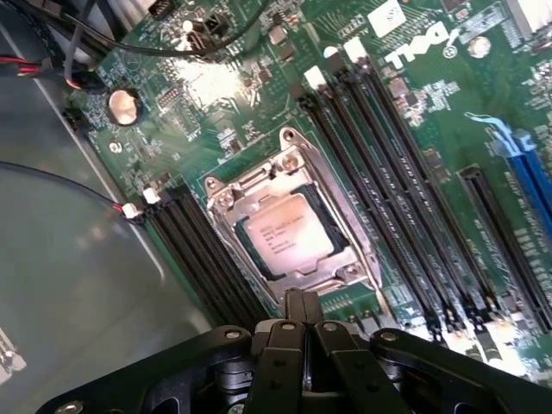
Measure the straight-line distance from the processor socket seen at (285, 228) to point (77, 136). Answer in mm. Digits only.

149

Find the distance between the processor socket seen at (285, 228) and the camera. Answer in mm. Digits only.

193

Can you tell how far point (476, 283) is from the camera (mm)? Digits only.

175

How far away from the viewer does point (496, 151) sit (mm)? Digits only.

156

Where along the depth axis is point (433, 320), counting from the camera (mm)? Digits only.

187

